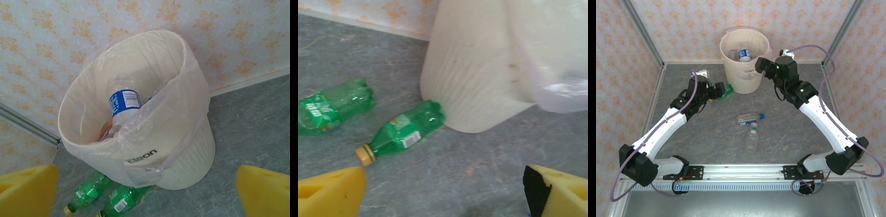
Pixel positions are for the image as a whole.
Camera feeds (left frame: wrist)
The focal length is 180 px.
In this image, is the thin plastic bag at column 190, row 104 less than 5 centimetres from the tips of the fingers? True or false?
False

